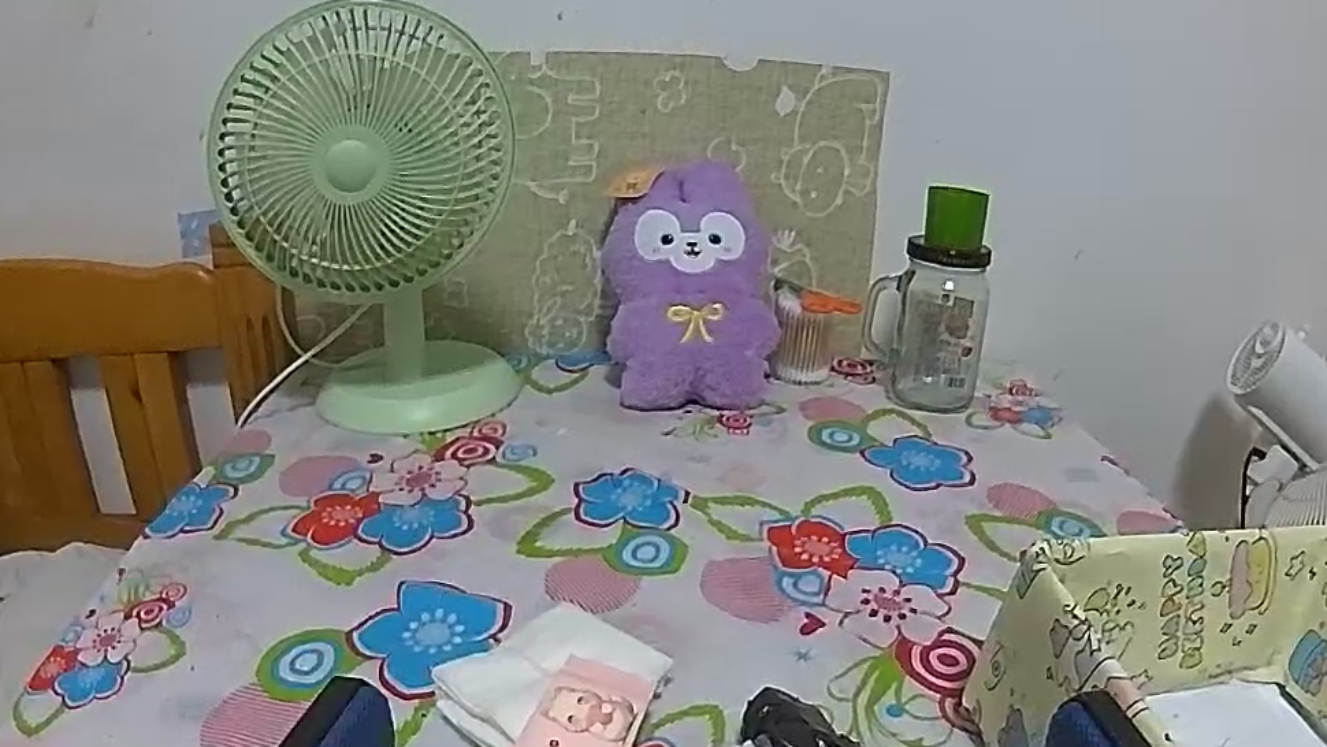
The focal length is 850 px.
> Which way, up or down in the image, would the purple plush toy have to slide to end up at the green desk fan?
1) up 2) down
1) up
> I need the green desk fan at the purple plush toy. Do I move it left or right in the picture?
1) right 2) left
1) right
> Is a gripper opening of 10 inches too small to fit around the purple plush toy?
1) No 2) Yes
1) No
